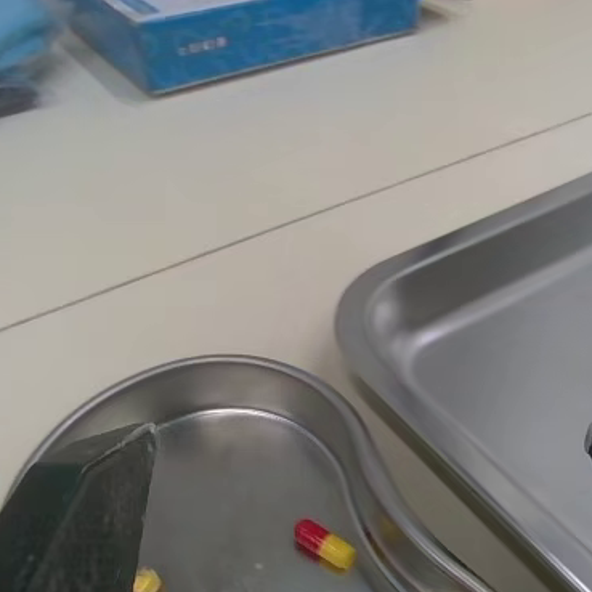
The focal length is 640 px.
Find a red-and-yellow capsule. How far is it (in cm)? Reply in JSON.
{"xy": [313, 536], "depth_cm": 17.7}
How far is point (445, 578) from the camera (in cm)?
15.9
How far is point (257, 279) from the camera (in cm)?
26.1
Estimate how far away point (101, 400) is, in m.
0.186
